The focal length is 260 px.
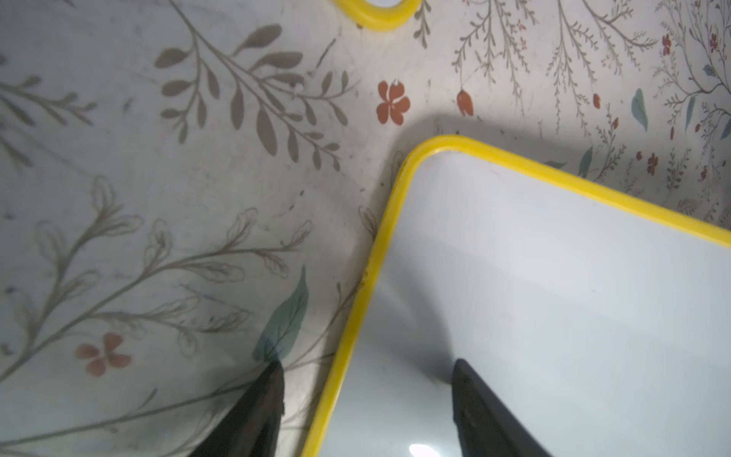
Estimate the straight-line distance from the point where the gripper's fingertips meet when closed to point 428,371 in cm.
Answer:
3.0

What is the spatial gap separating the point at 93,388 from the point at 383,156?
0.117m

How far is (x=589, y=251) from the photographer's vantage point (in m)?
0.098

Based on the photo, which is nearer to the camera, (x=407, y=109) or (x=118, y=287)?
(x=118, y=287)

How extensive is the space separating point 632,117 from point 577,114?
0.219 ft

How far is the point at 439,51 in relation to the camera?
11.1 cm

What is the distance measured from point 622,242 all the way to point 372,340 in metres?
0.103

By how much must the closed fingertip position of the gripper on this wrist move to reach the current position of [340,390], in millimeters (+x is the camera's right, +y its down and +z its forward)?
(-10, 11, 8)

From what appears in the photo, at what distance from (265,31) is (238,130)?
0.032 meters

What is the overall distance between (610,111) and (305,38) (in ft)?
0.655

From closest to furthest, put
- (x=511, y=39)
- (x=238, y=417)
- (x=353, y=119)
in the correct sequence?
(x=238, y=417)
(x=353, y=119)
(x=511, y=39)

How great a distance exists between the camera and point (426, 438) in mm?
111

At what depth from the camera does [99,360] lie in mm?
75

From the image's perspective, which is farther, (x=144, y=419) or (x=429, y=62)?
(x=429, y=62)

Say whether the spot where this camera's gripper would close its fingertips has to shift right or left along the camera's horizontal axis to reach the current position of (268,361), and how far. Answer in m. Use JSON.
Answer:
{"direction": "left", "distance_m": 0.036}

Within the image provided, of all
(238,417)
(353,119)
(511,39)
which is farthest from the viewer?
(511,39)

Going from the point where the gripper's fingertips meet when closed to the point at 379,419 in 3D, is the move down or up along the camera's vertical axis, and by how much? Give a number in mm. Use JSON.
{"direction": "down", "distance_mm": 24}

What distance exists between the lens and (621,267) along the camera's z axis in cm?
9.9

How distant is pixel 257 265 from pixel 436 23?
4.62 inches

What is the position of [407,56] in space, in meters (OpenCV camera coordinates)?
(0.017, -0.066, 0.105)

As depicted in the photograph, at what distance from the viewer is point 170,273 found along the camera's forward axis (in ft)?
0.262

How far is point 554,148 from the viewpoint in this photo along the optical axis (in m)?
0.149

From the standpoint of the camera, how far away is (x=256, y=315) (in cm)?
9.2

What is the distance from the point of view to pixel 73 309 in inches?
2.82

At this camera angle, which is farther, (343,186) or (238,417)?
(343,186)

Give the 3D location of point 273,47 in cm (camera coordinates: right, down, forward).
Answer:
(-3.0, -5.6, 8.5)

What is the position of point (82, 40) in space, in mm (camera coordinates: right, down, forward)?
(-74, -46, 67)
